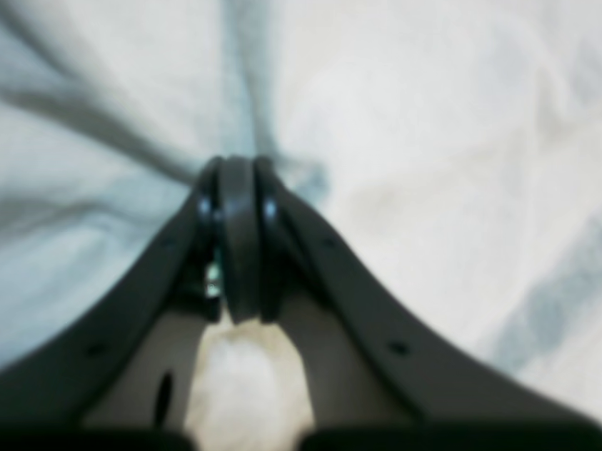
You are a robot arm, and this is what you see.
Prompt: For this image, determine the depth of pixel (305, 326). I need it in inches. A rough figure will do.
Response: 3 in.

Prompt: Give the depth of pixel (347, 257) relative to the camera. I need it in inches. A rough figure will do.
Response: 3 in.

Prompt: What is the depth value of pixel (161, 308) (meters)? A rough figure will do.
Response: 0.07 m.

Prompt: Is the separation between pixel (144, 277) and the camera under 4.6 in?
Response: Yes.

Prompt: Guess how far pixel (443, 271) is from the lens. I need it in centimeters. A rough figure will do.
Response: 15 cm.

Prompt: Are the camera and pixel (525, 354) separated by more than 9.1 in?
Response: No.

